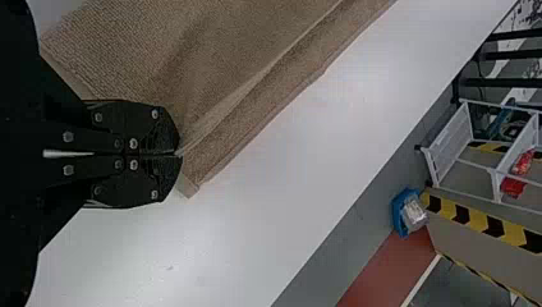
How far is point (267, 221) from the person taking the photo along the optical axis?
0.334 meters

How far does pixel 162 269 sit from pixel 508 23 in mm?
2923

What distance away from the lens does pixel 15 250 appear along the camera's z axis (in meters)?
0.095

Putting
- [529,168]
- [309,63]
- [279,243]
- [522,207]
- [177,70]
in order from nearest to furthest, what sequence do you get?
[177,70], [309,63], [279,243], [522,207], [529,168]

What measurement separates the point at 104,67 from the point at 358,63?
11.11 inches

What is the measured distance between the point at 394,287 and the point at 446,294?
113.2cm

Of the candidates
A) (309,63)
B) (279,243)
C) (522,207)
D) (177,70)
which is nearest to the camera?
(177,70)

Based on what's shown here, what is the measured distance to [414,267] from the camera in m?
2.398

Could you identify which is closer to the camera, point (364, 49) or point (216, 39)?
point (216, 39)

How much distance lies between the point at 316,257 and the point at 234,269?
144.8 centimetres

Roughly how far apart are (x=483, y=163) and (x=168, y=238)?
241.2cm

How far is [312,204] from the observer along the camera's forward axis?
0.368 meters

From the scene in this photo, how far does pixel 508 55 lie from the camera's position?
6.628 feet

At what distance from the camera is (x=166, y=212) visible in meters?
0.264

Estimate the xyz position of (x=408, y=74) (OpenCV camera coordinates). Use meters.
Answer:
(0.201, -0.117, 0.416)

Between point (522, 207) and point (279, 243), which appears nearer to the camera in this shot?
point (279, 243)

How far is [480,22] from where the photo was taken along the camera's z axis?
0.494 metres

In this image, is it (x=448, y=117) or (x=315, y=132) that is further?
(x=448, y=117)

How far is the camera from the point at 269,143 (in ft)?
1.013

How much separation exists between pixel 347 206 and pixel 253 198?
0.530ft

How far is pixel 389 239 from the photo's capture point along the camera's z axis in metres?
2.063

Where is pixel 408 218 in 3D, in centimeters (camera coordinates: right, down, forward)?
(92.1, 45.5, 191.0)

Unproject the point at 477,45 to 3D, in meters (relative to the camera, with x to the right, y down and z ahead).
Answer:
(0.374, -0.198, 0.509)
